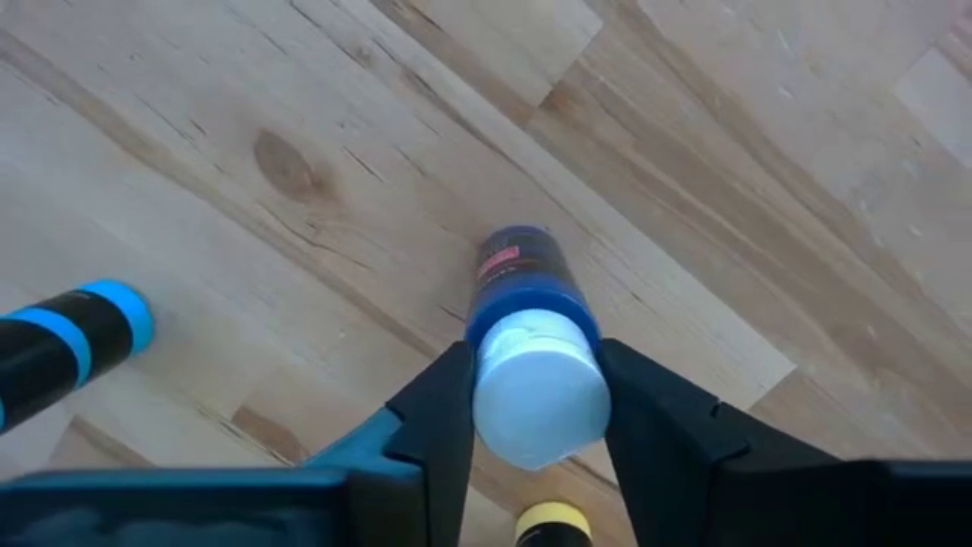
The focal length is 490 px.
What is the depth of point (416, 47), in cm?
16.9
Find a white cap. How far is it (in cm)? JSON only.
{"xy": [541, 397], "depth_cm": 9.4}
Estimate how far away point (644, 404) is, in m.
0.076
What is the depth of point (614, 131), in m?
0.175
